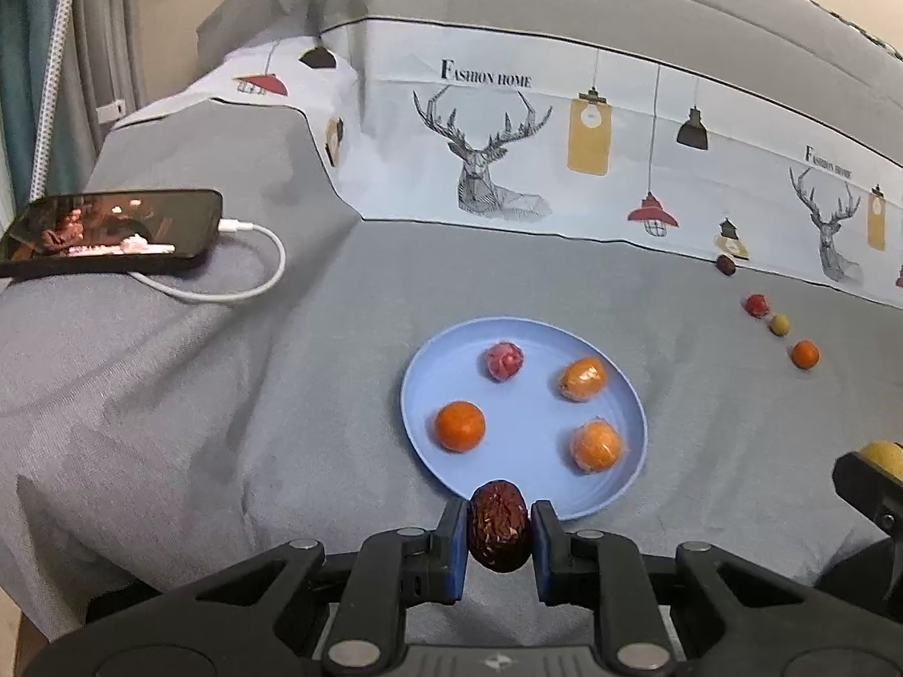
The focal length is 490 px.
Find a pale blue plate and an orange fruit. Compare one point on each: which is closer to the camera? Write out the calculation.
Pale blue plate: pixel (532, 423), depth: about 41.0 cm
Orange fruit: pixel (458, 423), depth: about 36.3 cm
Compare the depths: 36.3 < 41.0
Answer: orange fruit
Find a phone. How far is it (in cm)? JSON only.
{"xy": [131, 230], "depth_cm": 23.0}
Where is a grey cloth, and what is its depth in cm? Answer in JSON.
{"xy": [160, 438], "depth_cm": 19.9}
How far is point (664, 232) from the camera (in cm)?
65.7
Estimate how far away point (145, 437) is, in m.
0.189
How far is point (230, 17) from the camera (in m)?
0.511
